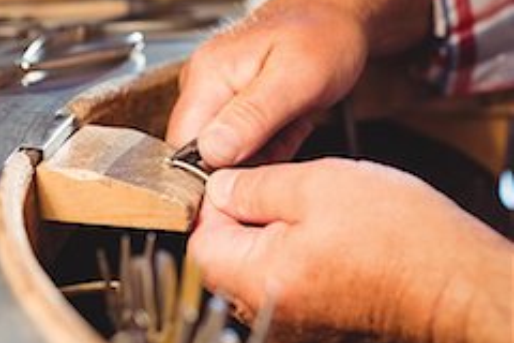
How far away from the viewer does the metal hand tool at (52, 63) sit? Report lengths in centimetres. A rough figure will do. 82 cm
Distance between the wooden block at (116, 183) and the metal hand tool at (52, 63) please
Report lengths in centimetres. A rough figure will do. 22 cm
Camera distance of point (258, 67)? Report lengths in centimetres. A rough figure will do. 72 cm
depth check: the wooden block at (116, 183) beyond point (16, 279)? yep
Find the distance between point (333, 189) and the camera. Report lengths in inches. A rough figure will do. 24 in
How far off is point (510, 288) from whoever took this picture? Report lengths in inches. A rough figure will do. 22 in
